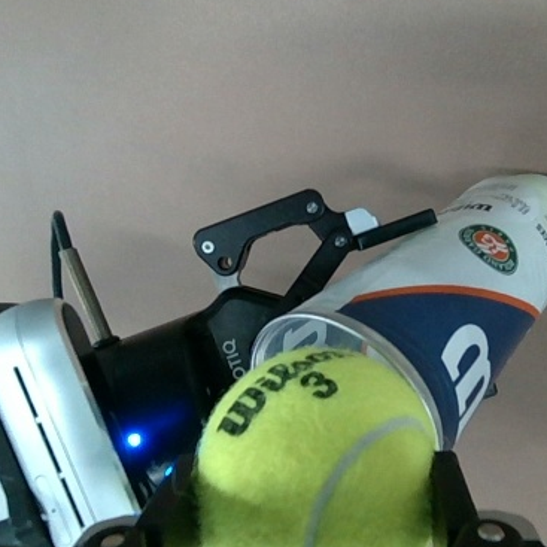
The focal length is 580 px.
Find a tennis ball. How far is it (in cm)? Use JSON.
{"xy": [316, 449], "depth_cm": 12.8}
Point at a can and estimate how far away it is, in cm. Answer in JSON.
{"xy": [446, 304], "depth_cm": 20.6}
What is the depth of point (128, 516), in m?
0.208
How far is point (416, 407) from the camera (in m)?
0.147
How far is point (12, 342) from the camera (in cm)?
21.0
